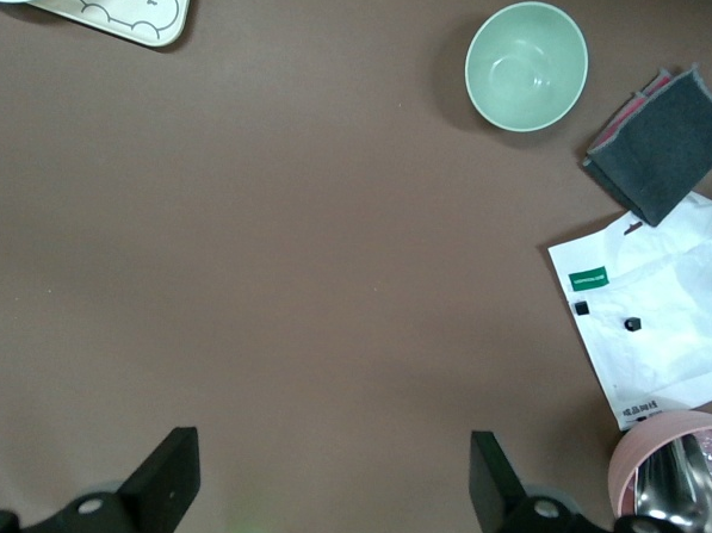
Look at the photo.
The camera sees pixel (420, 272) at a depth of 21.9 inches.
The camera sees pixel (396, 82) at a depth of 20.2 inches.
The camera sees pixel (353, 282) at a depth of 22.1 inches.
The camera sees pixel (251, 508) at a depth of 25.1 inches.
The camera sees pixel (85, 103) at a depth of 21.1 inches.
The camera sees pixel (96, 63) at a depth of 20.8 inches.
